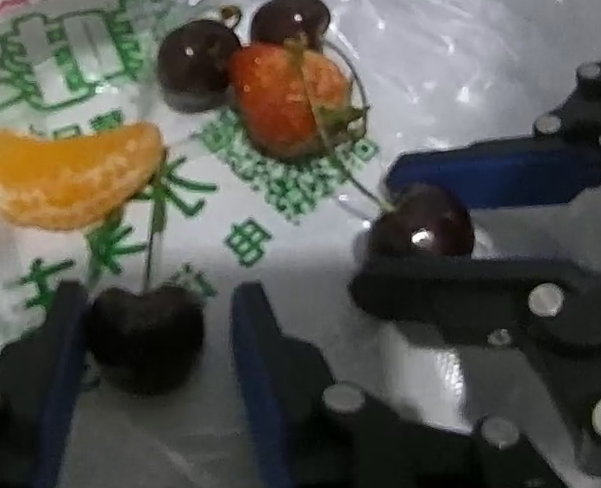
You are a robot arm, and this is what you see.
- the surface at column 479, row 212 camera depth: 0.16 meters.
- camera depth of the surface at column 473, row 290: 0.11 meters.
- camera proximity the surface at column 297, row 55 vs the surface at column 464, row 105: The surface at column 297, row 55.
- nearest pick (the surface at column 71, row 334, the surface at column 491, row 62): The surface at column 71, row 334.
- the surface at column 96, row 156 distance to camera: 0.13 meters.
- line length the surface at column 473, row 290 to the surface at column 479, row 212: 0.06 meters.
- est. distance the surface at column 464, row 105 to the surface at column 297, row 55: 0.07 meters.
